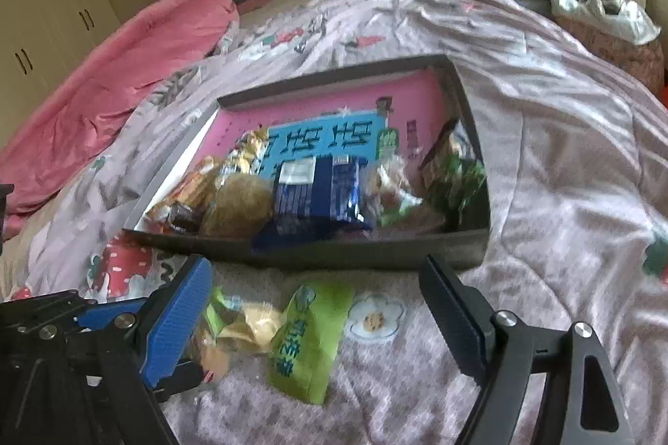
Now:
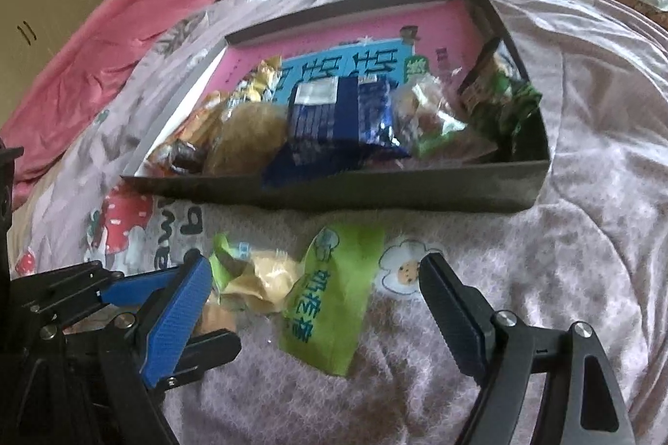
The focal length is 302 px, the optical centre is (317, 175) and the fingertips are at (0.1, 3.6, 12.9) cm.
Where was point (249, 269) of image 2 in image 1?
[240, 317]
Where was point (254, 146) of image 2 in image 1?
[245, 215]
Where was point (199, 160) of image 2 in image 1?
[195, 221]
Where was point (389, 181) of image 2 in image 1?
[356, 249]
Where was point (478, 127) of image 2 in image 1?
[432, 202]
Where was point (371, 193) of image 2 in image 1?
[342, 257]
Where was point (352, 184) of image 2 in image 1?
[326, 251]
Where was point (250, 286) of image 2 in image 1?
[241, 331]
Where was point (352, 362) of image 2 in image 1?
[326, 393]
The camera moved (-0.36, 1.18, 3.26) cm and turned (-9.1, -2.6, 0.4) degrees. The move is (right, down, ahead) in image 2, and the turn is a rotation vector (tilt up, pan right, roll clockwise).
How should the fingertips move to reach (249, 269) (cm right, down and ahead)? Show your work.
Same point in image 1: (240, 317)
Lens distortion: too large to triangulate
Estimated depth: about 13.8 cm
Right of the camera: about -3.3 cm
Down from the camera: about 4.5 cm
From the fingertips = (right, down, depth) - fingertips = (-3.3, 4.5, 13.8) - (0.1, 3.6, 12.9) = (-3.4, 0.9, 0.9) cm
Between the fingers? maybe
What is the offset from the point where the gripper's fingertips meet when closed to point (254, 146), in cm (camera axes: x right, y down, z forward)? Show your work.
Same point in image 1: (245, 215)
Lens distortion: too large to triangulate
Estimated depth: about 17.4 cm
Right of the camera = (x - centre x) * depth / focal length = (254 - 317) * 17.4 / 302 = -3.6 cm
Down from the camera = (y - centre y) * depth / focal length = (146 - 175) * 17.4 / 302 = -1.7 cm
From the fingertips = (right, down, depth) - fingertips = (-3.6, -1.7, 17.4) - (0.1, 3.6, 12.9) = (-3.7, -5.3, 4.5) cm
Between the fingers? no
